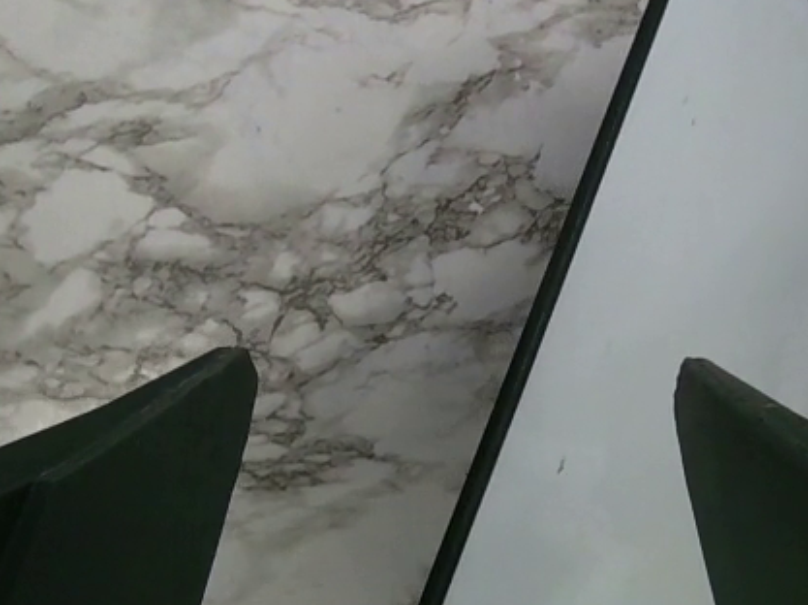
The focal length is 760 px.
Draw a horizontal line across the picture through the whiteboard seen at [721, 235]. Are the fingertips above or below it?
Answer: In the picture, the fingertips are below the whiteboard seen at [721, 235].
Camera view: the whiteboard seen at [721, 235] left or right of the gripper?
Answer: For the whiteboard seen at [721, 235], it's right.
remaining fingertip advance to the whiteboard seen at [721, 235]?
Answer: It's 0.145 m.
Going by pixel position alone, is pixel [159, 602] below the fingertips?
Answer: Yes.
